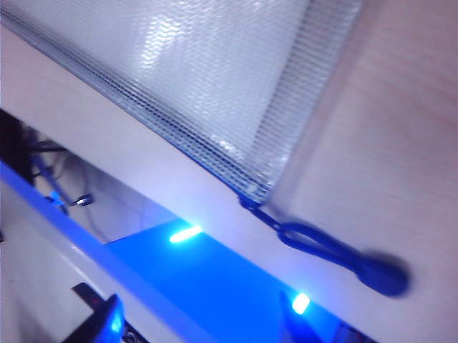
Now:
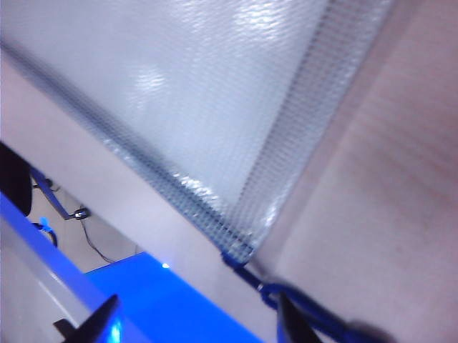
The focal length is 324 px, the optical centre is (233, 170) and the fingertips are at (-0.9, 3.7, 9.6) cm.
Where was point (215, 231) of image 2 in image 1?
[231, 176]
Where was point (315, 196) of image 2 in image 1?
[327, 133]
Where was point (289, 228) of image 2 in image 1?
[302, 168]
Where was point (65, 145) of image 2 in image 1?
[75, 109]
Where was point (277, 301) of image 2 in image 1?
[293, 239]
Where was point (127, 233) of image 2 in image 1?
[143, 192]
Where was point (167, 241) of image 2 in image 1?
[185, 194]
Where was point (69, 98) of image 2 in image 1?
[75, 61]
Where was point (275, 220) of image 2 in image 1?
[289, 160]
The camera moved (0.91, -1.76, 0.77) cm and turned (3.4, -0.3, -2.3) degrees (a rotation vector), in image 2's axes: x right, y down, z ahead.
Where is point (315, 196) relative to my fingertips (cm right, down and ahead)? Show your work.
Same point in image 1: (327, 133)
Lens distortion: small
Without the rotation = (327, 133) rotated by (-3.4, 0.3, 2.3) degrees = (329, 156)
Shift in y = 156 - 196 = -40 px
Pixels from centre = 156 - 170 = -14 px
Depth = (focal length · move down - pixels from centre · move ahead) / shift = (324 · (-1.76) - (-14) · 0.77) / (-40) = (-570.24 - (-10.78)) / (-40) = -559.46 / (-40) = 14.0 cm
Right of the camera = (x - centre x) · depth / focal length = (315 - 233) · 14.0 / 324 = 3.5 cm
Down from the camera = (y - centre y) · depth / focal length = (196 - 170) · 14.0 / 324 = 1.1 cm
Offset = (right, down, depth) - fingertips = (3.5, 1.1, 14.0) - (-0.9, 3.7, 9.6) = (4.4, -2.6, 4.4) cm
Would the fingertips close on that exact spot? no
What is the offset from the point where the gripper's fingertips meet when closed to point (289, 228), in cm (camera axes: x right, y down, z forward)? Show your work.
Same point in image 1: (302, 168)
Lens distortion: small
Without the rotation = (302, 168) rotated by (-3.4, 0.3, 2.3) degrees = (304, 190)
Shift in y = 190 - 228 = -38 px
Pixels from centre = 190 - 170 = 20 px
Depth = (focal length · move down - pixels from centre · move ahead) / shift = (324 · (-1.76) - 20 · 0.77) / (-38) = (-570.24 - 15.4) / (-38) = -585.64 / (-38) = 15.4 cm
Right of the camera = (x - centre x) · depth / focal length = (289 - 233) · 15.4 / 324 = 2.7 cm
Down from the camera = (y - centre y) · depth / focal length = (228 - 170) · 15.4 / 324 = 2.8 cm
Offset = (right, down, depth) - fingertips = (2.7, 2.8, 15.4) - (-0.9, 3.7, 9.6) = (3.6, -0.9, 5.8) cm
Would the fingertips close on that exact spot? no
